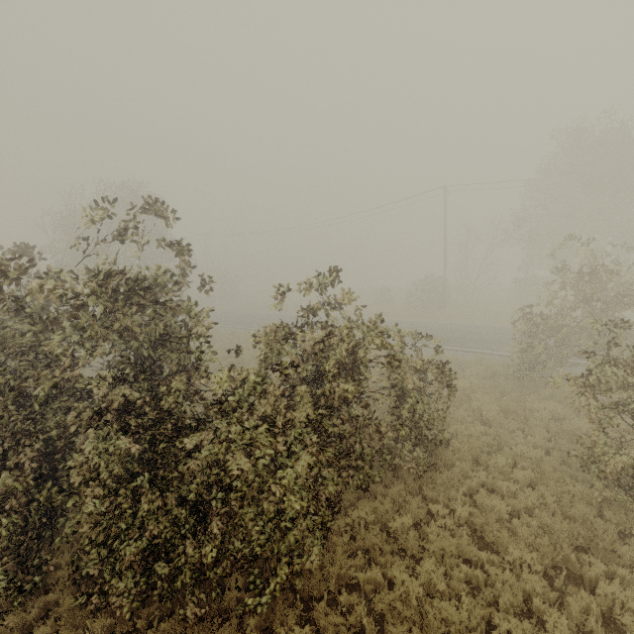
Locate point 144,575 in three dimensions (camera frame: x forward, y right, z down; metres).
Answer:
(5.64, -3.08, 4.59)

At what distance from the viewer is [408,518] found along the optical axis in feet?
23.4

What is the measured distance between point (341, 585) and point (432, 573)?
1781 millimetres

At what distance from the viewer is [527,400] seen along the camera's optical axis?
41.3 feet

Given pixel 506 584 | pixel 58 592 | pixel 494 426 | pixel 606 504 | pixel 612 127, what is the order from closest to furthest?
pixel 506 584
pixel 58 592
pixel 606 504
pixel 494 426
pixel 612 127

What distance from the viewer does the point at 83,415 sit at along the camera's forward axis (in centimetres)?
580

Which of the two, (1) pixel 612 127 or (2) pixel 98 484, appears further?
(1) pixel 612 127

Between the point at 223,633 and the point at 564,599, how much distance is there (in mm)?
5817

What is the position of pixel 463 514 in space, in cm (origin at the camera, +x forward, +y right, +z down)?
(721, 332, 450)

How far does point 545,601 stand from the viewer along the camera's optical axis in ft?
18.6

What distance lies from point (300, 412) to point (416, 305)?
30672 mm

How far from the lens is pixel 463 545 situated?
6574 millimetres

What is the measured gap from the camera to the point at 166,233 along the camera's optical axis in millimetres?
30234

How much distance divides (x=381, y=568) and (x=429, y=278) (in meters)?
31.4

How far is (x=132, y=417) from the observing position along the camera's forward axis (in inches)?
242

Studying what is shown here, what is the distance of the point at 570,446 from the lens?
29.4 ft

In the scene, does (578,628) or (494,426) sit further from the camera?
(494,426)

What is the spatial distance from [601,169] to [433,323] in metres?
14.7

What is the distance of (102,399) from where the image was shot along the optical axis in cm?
599

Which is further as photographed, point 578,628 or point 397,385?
point 397,385

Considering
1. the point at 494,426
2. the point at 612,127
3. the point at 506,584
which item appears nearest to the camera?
the point at 506,584
